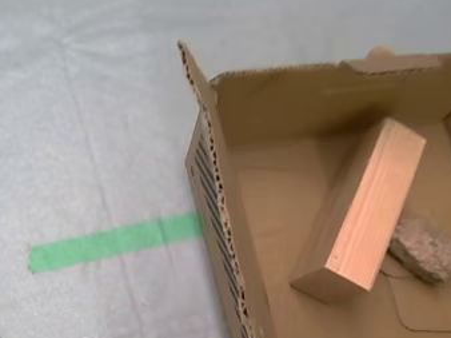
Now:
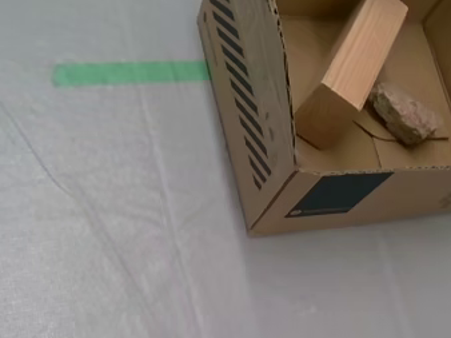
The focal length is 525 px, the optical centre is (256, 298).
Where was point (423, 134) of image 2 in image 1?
[445, 277]
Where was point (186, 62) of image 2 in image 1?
[175, 217]
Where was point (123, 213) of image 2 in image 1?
out of view
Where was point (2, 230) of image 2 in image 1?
out of view
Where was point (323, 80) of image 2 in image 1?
[327, 263]
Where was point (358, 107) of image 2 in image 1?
[368, 286]
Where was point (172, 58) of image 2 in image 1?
[160, 214]
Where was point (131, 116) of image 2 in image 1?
[117, 295]
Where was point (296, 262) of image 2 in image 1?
out of view
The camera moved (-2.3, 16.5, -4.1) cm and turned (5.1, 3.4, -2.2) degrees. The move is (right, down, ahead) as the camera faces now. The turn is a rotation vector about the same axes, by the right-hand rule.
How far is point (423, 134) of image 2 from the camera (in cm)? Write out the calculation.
Same point in image 1: (445, 277)
Lens distortion: small
Corrected for the turn = (445, 277) rotated by (-5.1, -3.4, 2.2) degrees = (410, 330)
Parallax in y = 330 - 134 = 196 px
Pixels from centre = 330 - 298 = 32 px
Depth = (focal length * move down - pixels from centre * move ahead) / parallax = (525 * 16.5 - 32 * (-4.1)) / 196 = (8662.5 - (-131.2)) / 196 = 8793.7 / 196 = 44.9 cm
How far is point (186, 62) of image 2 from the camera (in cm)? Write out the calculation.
Same point in image 1: (175, 217)
Lens distortion: small
Corrected for the turn = (175, 217) rotated by (-5.1, -3.4, 2.2) degrees = (146, 260)
Parallax in y = 260 - 62 = 198 px
Pixels from centre = 260 - 298 = -38 px
Depth = (focal length * move down - pixels from centre * move ahead) / parallax = (525 * 16.5 - (-38) * (-4.1)) / 198 = (8662.5 - 155.8) / 198 = 8506.7 / 198 = 43.0 cm
